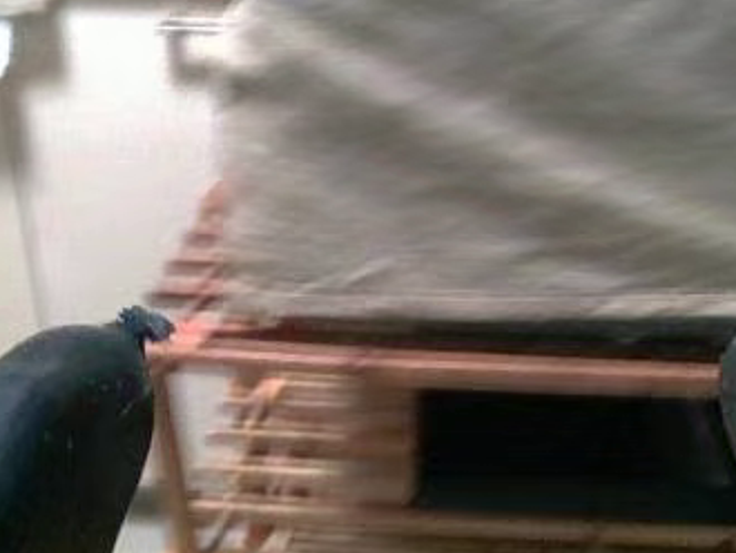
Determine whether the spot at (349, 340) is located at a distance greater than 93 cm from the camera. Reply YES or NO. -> NO
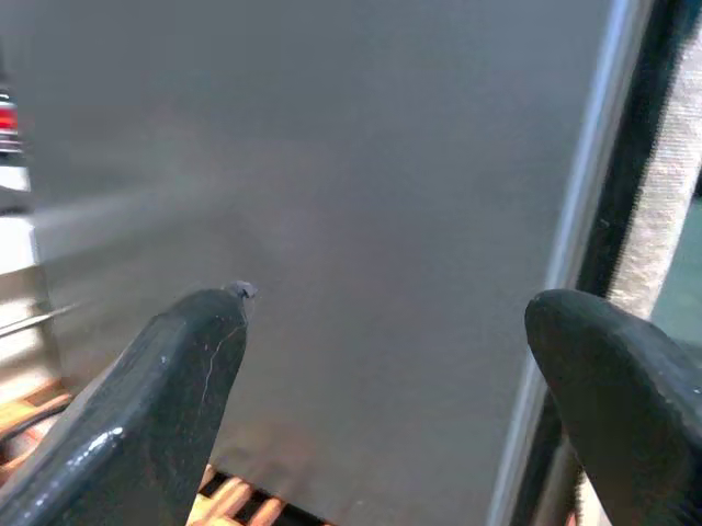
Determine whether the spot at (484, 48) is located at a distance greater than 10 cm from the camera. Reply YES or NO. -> YES
